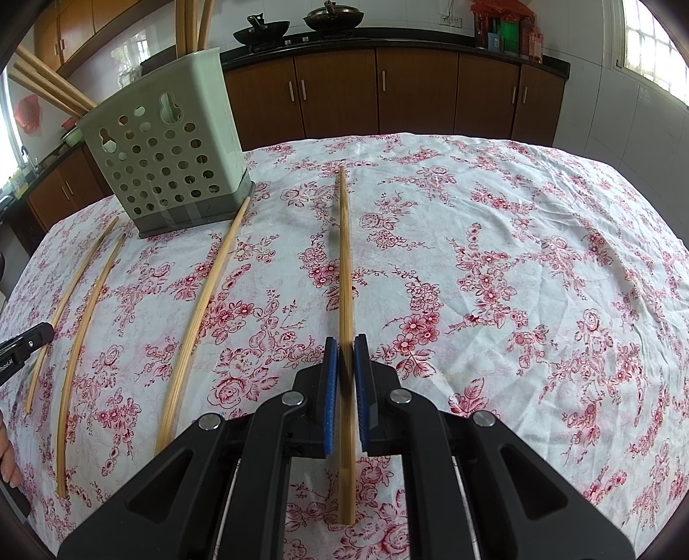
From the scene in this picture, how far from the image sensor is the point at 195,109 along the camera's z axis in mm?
135

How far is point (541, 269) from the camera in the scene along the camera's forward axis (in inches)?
5.90

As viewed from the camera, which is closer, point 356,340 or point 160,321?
point 356,340

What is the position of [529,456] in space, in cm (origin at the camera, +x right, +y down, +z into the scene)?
(4.9, 4.7, 4.7)

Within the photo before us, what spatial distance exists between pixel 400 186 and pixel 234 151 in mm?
145

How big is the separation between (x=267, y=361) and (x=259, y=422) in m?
0.063

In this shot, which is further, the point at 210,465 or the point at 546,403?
the point at 546,403

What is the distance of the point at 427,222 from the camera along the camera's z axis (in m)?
0.188

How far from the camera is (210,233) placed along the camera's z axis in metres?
0.201

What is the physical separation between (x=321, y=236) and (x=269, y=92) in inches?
48.50

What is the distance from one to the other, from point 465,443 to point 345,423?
57 millimetres

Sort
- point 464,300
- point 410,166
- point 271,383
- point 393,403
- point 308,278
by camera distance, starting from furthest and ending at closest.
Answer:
point 410,166
point 308,278
point 464,300
point 271,383
point 393,403

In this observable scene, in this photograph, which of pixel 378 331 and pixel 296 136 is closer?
pixel 378 331

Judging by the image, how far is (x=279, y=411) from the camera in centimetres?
7.2

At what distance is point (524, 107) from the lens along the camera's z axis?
1.015 metres

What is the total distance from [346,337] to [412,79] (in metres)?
1.335

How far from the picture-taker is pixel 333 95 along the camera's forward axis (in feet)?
3.456

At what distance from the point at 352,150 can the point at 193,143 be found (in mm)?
173

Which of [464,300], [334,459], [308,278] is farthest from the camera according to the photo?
[308,278]

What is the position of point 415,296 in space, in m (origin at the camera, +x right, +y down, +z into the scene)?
(0.039, 0.009, 0.146)

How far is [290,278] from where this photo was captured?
0.532 ft

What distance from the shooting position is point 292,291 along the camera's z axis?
0.156 metres

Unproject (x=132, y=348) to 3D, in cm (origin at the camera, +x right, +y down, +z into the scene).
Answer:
(-14.0, 4.5, 13.4)
